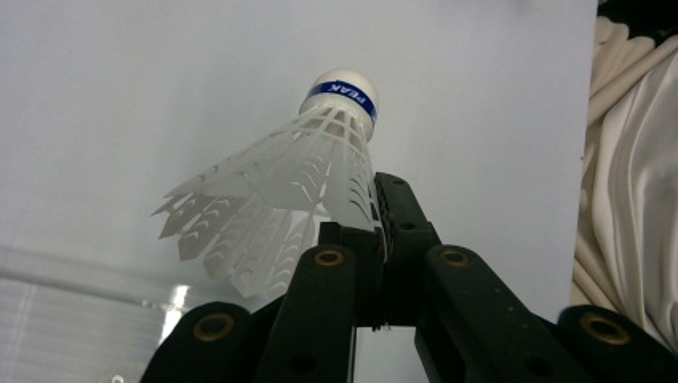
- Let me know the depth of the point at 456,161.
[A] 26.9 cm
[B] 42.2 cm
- [A]
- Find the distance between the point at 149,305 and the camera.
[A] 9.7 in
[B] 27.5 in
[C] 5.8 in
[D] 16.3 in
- [A]
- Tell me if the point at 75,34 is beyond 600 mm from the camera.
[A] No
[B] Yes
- [A]
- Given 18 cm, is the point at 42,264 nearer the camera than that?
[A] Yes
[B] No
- [B]
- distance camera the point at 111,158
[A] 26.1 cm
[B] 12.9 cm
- [A]
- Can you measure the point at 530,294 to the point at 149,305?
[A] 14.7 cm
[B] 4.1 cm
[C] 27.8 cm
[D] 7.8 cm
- [C]
